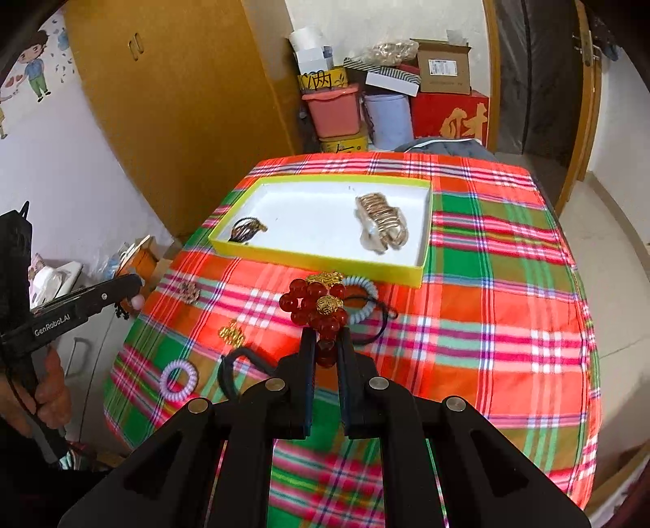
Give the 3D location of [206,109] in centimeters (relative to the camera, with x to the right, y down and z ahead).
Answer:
(-39.6, -54.9, 64.5)

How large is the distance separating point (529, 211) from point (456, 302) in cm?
21.4

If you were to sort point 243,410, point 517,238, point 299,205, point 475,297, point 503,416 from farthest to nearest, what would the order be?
point 299,205 > point 517,238 > point 475,297 > point 503,416 > point 243,410

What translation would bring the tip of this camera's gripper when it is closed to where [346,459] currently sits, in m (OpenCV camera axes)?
(0.017, 0.111, 0.028)

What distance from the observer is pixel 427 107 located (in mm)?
859

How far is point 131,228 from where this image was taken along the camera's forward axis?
3.093 feet

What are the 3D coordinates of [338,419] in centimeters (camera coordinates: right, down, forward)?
(1.2, 12.1, 18.0)

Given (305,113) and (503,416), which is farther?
(305,113)

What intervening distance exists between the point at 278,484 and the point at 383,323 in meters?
0.175

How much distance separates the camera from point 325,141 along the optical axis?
0.954 metres

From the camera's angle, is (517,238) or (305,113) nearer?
(517,238)

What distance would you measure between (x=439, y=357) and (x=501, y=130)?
179.9 centimetres

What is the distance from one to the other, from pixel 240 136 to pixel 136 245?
606 mm

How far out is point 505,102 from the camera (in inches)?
39.13

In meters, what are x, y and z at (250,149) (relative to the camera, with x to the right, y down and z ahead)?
(-0.257, -0.431, 0.777)

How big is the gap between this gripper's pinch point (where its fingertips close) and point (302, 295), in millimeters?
27

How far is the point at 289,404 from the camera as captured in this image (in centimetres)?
6.8

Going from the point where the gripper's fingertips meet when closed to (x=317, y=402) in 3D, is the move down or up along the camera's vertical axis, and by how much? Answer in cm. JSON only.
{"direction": "down", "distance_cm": 7.4}

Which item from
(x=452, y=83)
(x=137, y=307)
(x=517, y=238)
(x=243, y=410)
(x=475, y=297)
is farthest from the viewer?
(x=452, y=83)

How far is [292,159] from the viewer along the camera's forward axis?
1.620ft

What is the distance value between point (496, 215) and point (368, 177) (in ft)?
0.622

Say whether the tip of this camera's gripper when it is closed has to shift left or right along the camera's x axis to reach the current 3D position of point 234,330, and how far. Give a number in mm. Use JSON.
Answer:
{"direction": "left", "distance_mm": 99}

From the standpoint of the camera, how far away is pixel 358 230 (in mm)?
309

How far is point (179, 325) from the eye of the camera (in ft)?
0.916

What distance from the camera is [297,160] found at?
19.10 inches

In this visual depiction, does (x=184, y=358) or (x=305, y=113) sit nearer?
(x=184, y=358)
